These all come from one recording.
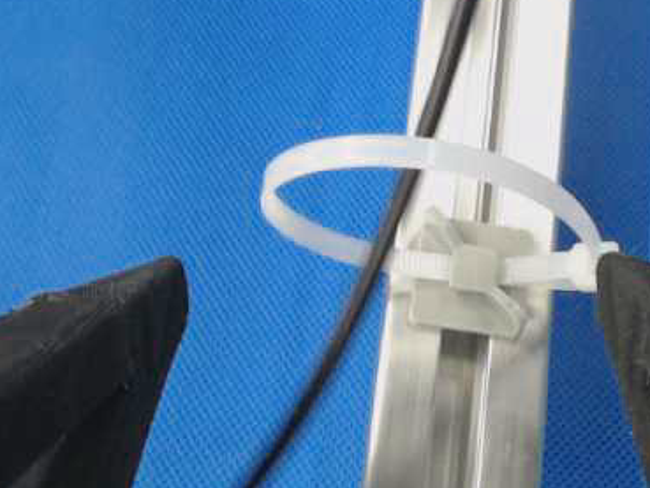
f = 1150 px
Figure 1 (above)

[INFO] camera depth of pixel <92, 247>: 23.8 cm
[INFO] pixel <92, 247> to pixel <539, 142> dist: 9.3 cm
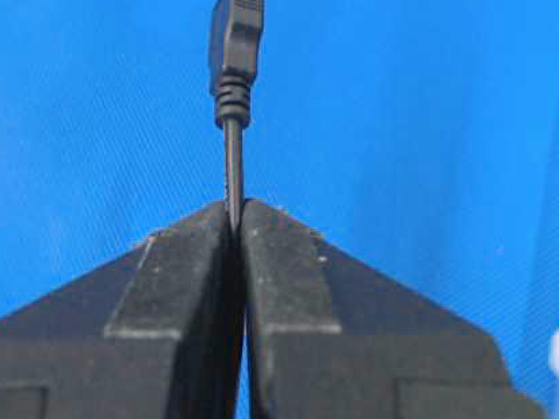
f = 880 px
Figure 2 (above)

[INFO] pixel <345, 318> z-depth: 9.8 cm
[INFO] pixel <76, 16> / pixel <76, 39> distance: 0.8 cm
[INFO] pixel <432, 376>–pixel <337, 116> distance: 17.3 cm
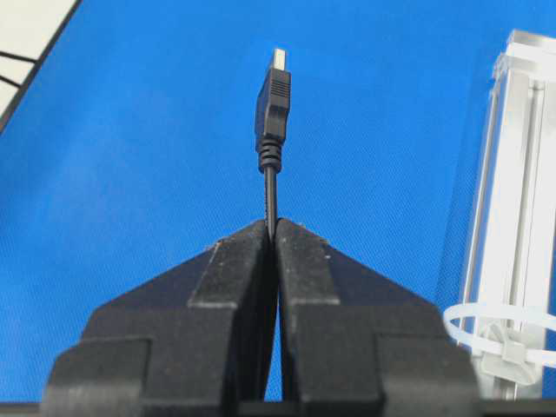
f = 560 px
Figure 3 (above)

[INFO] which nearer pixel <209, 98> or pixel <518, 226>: Pixel <518, 226>
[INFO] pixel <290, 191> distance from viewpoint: 28.4 cm
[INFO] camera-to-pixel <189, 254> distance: 26.8 cm
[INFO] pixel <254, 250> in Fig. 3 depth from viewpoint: 11.4 cm
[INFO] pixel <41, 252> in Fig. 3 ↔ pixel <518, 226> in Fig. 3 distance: 22.1 cm
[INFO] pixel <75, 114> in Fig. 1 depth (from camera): 25.0 cm
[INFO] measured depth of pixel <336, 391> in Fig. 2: 8.2 cm
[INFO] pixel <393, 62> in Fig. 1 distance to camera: 25.2 cm
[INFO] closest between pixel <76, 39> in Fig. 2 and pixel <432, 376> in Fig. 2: Pixel <432, 376> in Fig. 2
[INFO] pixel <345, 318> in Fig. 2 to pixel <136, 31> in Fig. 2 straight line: 18.4 cm
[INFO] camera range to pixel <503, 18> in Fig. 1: 23.0 cm
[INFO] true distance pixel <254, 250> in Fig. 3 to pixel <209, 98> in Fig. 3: 21.0 cm
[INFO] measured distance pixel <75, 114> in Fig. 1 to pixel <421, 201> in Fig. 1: 8.4 cm
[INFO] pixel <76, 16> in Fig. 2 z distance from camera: 26.4 cm
